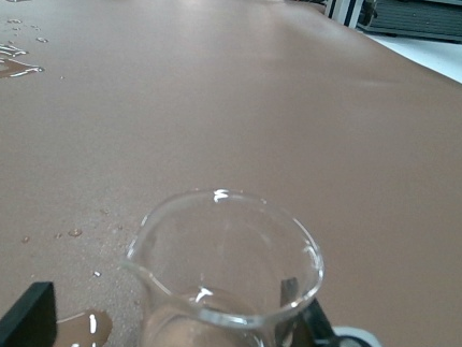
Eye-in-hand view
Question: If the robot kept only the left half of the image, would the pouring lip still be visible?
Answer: yes

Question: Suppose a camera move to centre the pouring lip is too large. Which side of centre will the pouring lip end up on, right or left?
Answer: right

